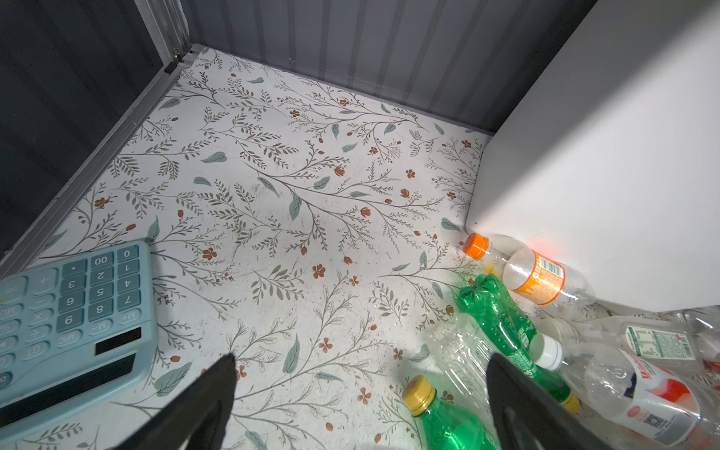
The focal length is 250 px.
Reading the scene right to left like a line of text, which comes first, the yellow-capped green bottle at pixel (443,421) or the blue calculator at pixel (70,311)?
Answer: the yellow-capped green bottle
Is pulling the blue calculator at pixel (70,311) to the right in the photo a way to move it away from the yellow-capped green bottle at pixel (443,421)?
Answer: no
